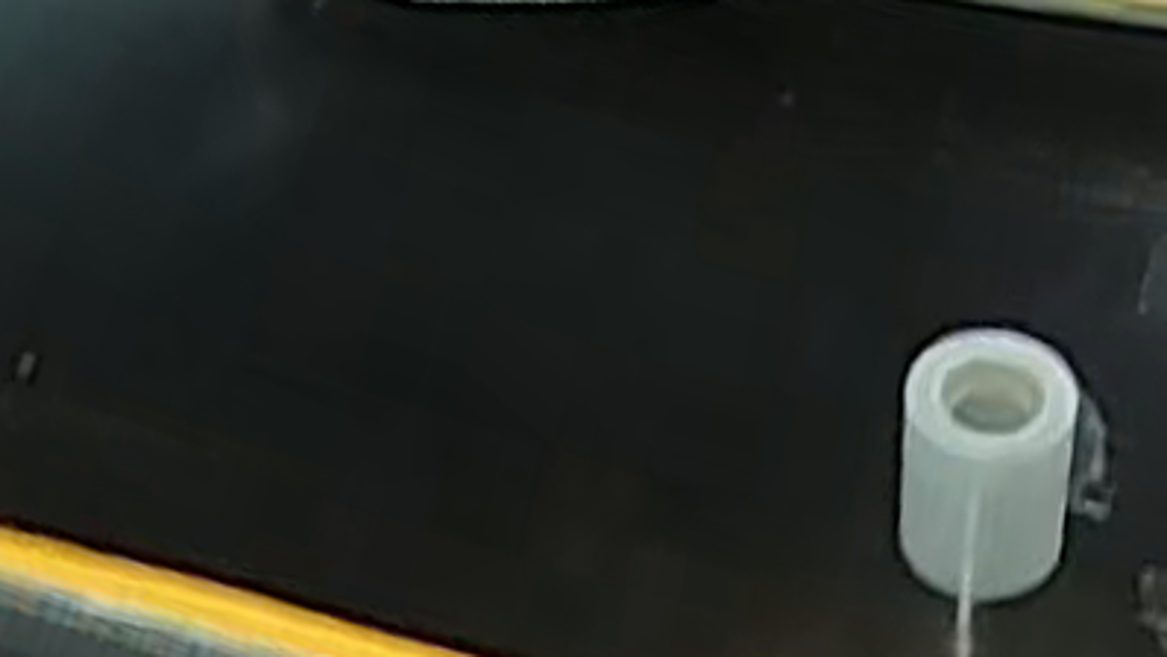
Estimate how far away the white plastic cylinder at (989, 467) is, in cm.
62.8
